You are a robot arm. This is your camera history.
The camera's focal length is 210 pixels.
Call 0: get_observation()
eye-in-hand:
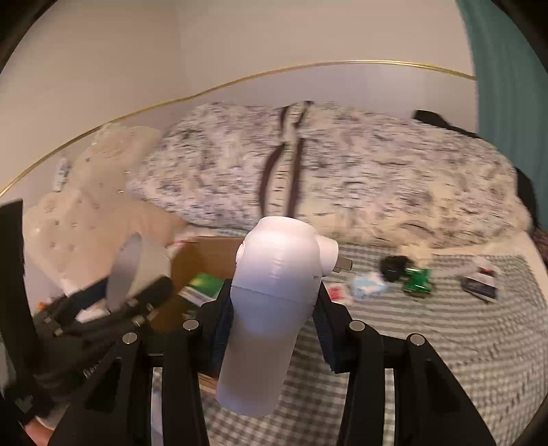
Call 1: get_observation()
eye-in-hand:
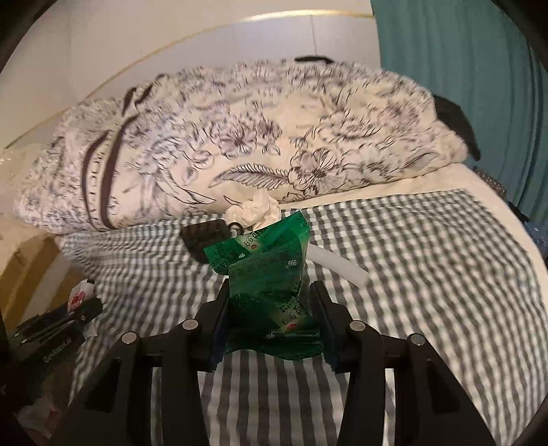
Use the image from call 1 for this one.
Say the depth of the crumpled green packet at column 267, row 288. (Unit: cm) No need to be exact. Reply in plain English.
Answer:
Approximately 11cm.
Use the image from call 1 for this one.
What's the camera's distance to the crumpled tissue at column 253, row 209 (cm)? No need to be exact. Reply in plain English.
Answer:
About 32cm from the camera.
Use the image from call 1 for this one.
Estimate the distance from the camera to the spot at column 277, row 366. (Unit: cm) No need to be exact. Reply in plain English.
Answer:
17cm from the camera.
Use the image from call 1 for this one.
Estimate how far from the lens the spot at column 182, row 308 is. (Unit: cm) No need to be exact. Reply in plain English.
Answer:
About 24cm.
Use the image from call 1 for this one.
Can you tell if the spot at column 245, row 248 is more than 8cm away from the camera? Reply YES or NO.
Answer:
YES
